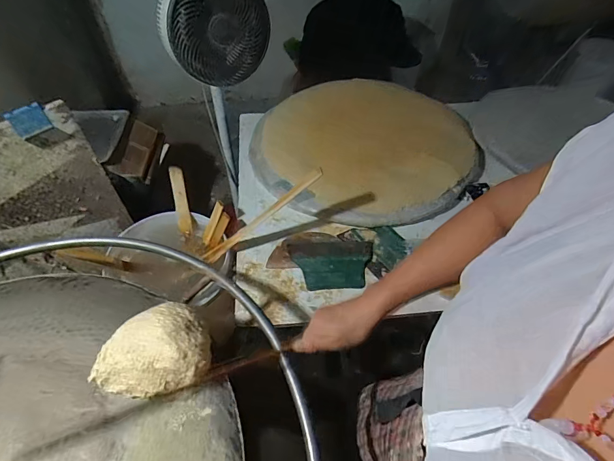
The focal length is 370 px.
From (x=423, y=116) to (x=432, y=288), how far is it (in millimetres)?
921

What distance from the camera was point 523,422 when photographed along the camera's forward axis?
0.22 m

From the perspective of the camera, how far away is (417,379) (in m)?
0.59

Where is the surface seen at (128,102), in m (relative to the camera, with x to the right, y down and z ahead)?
(-1.184, -0.853, 2.430)

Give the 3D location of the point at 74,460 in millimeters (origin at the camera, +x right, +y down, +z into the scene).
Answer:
(-281, 277, 441)

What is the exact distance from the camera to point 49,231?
2.938 feet

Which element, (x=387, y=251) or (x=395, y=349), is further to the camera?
(x=395, y=349)

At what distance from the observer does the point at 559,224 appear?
0.27 metres

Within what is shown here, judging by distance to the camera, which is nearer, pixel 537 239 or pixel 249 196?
pixel 537 239

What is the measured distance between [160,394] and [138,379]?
0.116 feet

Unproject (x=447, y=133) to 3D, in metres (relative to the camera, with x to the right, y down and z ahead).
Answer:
(0.462, -0.318, 1.196)

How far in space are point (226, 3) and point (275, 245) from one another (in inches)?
26.66

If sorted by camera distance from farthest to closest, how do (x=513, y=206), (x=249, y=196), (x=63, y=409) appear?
(x=249, y=196) → (x=63, y=409) → (x=513, y=206)

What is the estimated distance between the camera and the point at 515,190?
419mm

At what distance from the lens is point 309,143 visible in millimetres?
1017

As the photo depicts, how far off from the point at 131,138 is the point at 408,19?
165.3cm

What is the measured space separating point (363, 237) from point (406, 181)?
0.25 meters

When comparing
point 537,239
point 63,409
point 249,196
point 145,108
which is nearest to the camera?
point 537,239

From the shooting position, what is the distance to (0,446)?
1.469 feet

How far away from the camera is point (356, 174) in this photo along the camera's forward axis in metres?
1.01

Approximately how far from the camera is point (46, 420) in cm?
46.6

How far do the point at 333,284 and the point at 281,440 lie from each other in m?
0.65

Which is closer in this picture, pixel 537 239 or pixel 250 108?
pixel 537 239
